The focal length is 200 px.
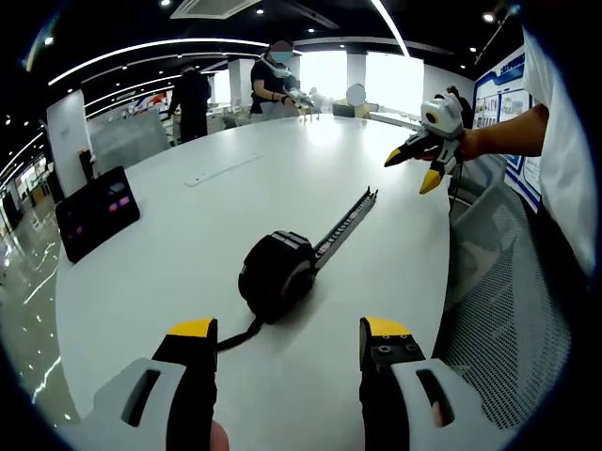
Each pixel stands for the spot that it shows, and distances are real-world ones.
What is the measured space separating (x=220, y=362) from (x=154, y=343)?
91mm

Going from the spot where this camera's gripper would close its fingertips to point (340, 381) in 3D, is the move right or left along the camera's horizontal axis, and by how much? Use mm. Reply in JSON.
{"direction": "right", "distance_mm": 40}

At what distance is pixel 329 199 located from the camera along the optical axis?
0.41m

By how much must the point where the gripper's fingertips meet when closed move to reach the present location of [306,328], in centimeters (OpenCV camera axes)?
(0.8, 5.1, 8.4)

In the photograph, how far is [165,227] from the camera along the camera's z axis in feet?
1.09

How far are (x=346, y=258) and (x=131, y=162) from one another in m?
1.19

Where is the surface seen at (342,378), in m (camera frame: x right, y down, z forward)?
(0.047, 0.149, 0.153)

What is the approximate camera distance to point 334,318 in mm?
207

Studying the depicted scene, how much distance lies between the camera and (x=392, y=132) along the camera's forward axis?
4.058 feet

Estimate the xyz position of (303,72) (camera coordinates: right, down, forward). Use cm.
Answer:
(22.0, -453.6, 449.6)

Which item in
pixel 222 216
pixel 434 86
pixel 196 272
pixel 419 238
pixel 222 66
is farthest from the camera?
pixel 222 66

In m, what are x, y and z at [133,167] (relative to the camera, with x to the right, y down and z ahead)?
(-0.796, -0.298, 0.699)

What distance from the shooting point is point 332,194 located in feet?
1.39

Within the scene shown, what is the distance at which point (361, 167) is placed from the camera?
1.871 feet

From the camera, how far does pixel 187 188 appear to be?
18.19 inches

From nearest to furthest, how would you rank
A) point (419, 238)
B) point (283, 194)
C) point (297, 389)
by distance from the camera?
1. point (297, 389)
2. point (419, 238)
3. point (283, 194)

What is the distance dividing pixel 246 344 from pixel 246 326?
0.87 inches

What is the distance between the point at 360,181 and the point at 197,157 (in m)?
0.60

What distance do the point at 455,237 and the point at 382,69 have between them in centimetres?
552.7

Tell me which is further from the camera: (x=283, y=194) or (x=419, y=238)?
(x=283, y=194)

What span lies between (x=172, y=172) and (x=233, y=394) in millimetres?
666

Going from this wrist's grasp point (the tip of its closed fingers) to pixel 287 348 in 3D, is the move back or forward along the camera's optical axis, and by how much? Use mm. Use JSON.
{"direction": "forward", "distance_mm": 66}

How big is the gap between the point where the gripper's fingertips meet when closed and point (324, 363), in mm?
97

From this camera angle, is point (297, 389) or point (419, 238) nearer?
point (297, 389)

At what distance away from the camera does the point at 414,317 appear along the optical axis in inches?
7.81

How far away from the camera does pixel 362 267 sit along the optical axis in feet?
0.87

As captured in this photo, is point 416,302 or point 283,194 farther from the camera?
point 283,194
